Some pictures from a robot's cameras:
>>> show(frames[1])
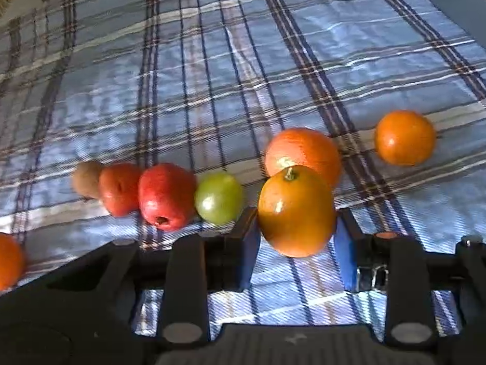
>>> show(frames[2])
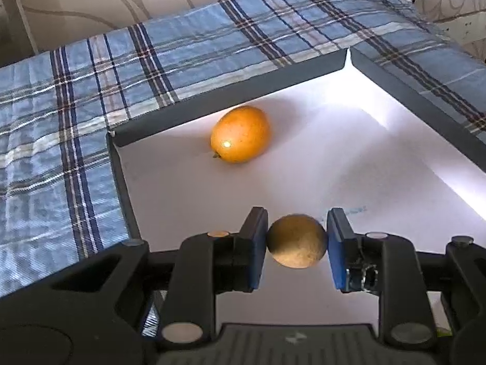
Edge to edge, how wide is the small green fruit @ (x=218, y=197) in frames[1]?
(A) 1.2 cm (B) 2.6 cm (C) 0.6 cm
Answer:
(B)
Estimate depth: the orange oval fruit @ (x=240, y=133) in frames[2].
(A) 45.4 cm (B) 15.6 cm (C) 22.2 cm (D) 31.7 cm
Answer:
(C)
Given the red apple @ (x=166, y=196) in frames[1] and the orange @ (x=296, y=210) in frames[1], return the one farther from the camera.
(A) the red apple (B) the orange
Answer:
(A)
